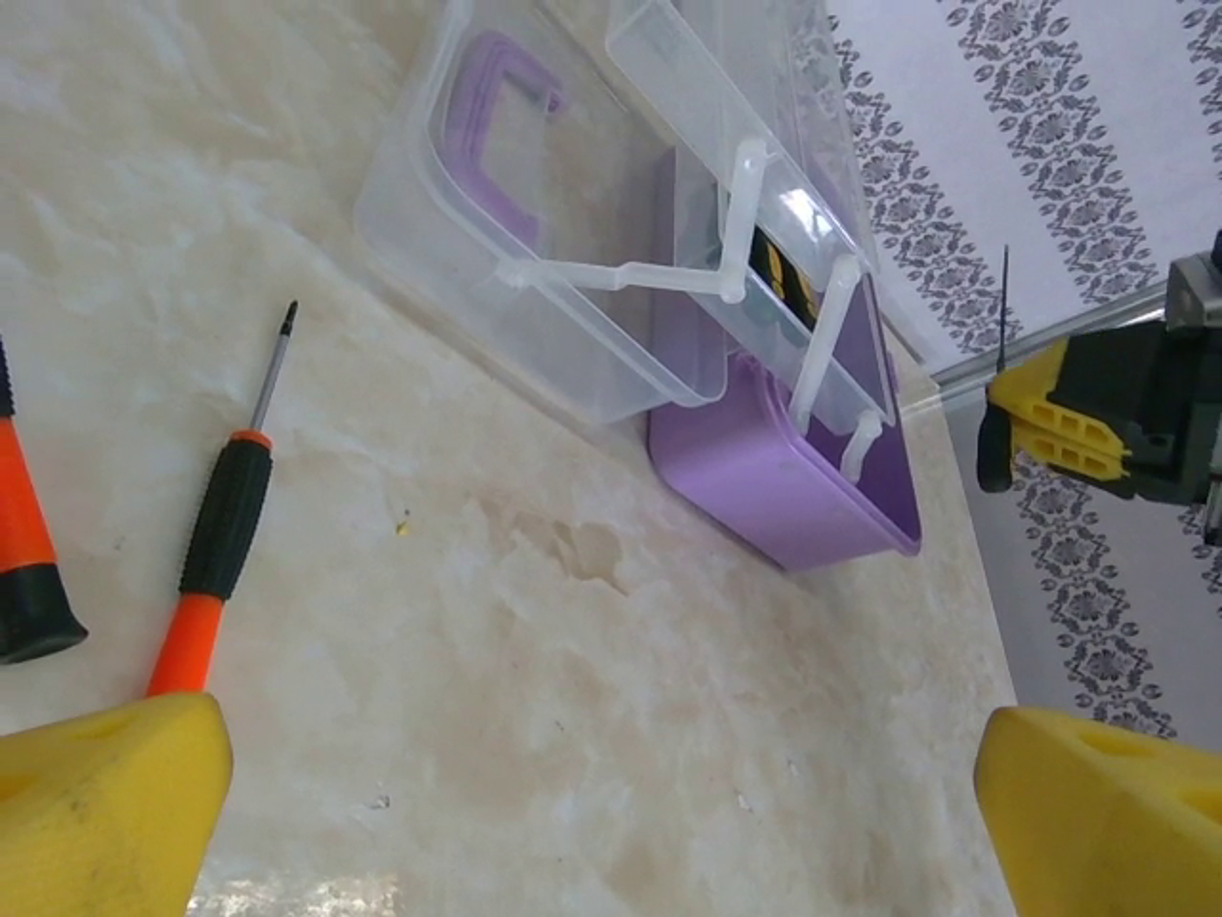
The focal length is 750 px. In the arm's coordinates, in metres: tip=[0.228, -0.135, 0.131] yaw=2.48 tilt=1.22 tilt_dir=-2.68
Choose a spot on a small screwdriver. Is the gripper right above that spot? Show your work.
Small screwdriver: at (226, 520)
Where the gripper would land: (177, 814)
Gap right in the image ≈ -0.011 m, after correcting for the viewing angle (in raw pixels, the point is right of the landing spot)
Gap up in the image ≈ 0.063 m
Image right, in the arm's axes = (cos(yaw), sin(yaw)) = (cos(2.48), sin(2.48)) = (-0.789, 0.614)
Image up, in the arm's axes = (-sin(yaw), cos(yaw)) = (-0.614, -0.789)
Move = gap right * image right + gap up * image up = -0.011 * (-0.789, 0.614) + 0.063 * (-0.614, -0.789) = (-0.030, -0.056) m
Goal = tip + move = (0.228, -0.135) + (-0.030, -0.056) = (0.198, -0.191) m
Length of the move = sqrt((-0.030)^2 + (-0.056)^2) = 0.064 m
Lined up (within 0.02 m)? 0.064 >= 0.02, so no
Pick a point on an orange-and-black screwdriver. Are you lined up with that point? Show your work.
Orange-and-black screwdriver: at (41, 625)
Where the gripper would land: (177, 814)
Gap right in the image ≈ -0.041 m
Gap up in the image ≈ 0.029 m
Image right, in the arm's axes = (cos(yaw), sin(yaw)) = (cos(2.48), sin(2.48)) = (-0.789, 0.614)
Image up, in the arm's axes = (-sin(yaw), cos(yaw)) = (-0.614, -0.789)
Move = gap right * image right + gap up * image up = -0.041 * (-0.789, 0.614) + 0.029 * (-0.614, -0.789) = (0.015, -0.048) m
Goal = tip + move = (0.228, -0.135) + (0.015, -0.048) = (0.243, -0.183) m
Length of the move = sqrt(0.015^2 + (-0.048)^2) = 0.050 m
Lined up (within 0.02 m)? 0.050 >= 0.02, so no
